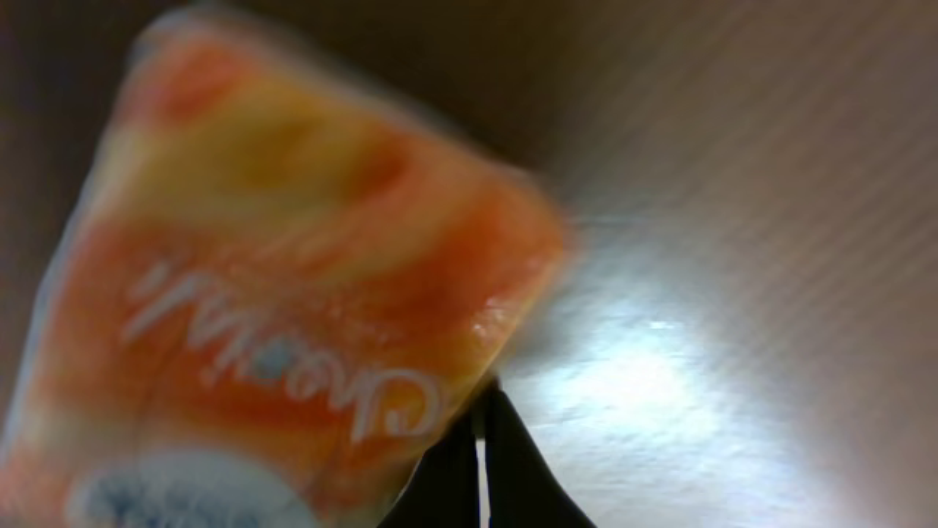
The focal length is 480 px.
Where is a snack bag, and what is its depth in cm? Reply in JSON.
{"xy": [308, 258], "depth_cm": 8.3}
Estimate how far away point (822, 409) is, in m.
0.102
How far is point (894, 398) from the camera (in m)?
0.102
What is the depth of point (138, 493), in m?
0.095
